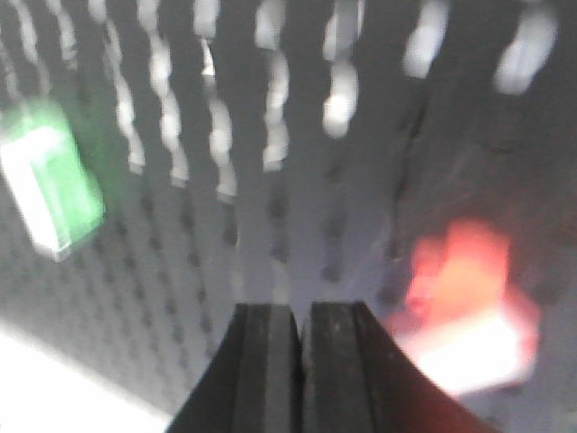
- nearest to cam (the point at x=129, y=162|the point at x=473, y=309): the point at x=473, y=309
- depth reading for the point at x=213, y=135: 5.6 inches
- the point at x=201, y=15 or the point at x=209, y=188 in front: the point at x=201, y=15
